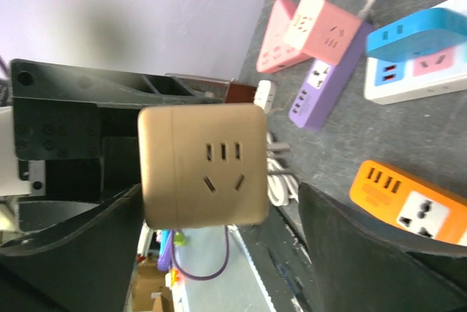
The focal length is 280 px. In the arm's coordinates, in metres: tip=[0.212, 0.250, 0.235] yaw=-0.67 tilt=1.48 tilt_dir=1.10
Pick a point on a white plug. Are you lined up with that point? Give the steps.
White plug: pixel (264, 94)
Going straight down, the gripper lands at: (441, 225)
Gap right in the image ≈ -0.241 m
Gap up in the image ≈ 0.314 m
Image right, in the arm's axes = (cos(yaw), sin(yaw)) = (cos(-0.67), sin(-0.67)) = (0.784, -0.621)
Image up, in the arm's axes = (-sin(yaw), cos(yaw)) = (0.621, 0.784)
Move = gap right × image right + gap up × image up = -0.241 × (0.784, -0.621) + 0.314 × (0.621, 0.784) = (0.006, 0.396) m
New position = tip + move = (0.212, 0.250) + (0.006, 0.396) = (0.218, 0.646) m
Length of the move = √(0.006² + 0.396²) = 0.396 m
Lined up (within 0.02 m)? 0.396 ≥ 0.02, so no
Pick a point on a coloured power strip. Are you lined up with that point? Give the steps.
Coloured power strip: pixel (406, 201)
Going straight down, the gripper lands at: (441, 225)
Gap right in the image ≈ -0.022 m
Gap up in the image ≈ 0.026 m
Image right, in the arm's axes = (cos(yaw), sin(yaw)) = (cos(-0.67), sin(-0.67)) = (0.784, -0.621)
Image up, in the arm's axes = (-sin(yaw), cos(yaw)) = (0.621, 0.784)
Move = gap right × image right + gap up × image up = -0.022 × (0.784, -0.621) + 0.026 × (0.621, 0.784) = (-0.001, 0.034) m
New position = tip + move = (0.212, 0.250) + (-0.001, 0.034) = (0.211, 0.284) m
Length of the move = √((-0.001)² + 0.034²) = 0.034 m
Lined up (within 0.02 m)? 0.034 ≥ 0.02, so no
